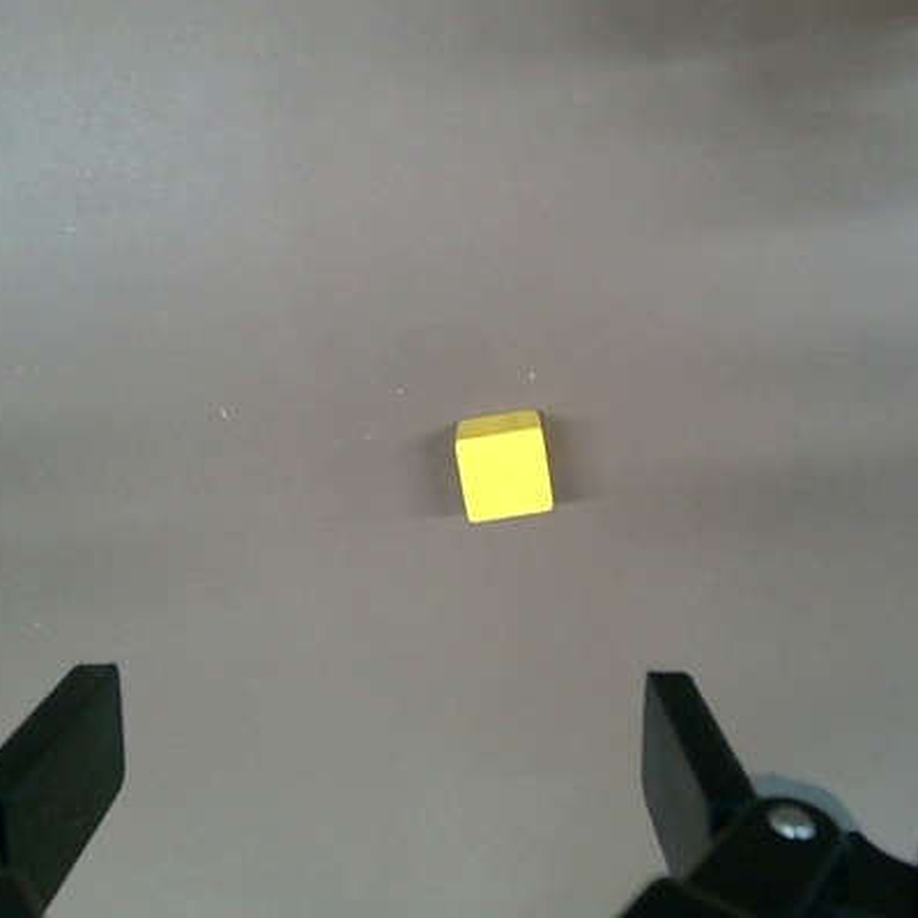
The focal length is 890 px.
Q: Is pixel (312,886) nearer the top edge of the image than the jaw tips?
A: No.
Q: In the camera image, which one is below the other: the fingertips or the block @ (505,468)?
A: The fingertips appear below the block @ (505,468) in the camera image.
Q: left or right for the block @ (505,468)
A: My answer: right.
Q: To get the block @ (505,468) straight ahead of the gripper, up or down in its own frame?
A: Move down.
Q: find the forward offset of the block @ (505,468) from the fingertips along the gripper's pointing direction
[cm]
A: About 33.0 centimeters, forward only.
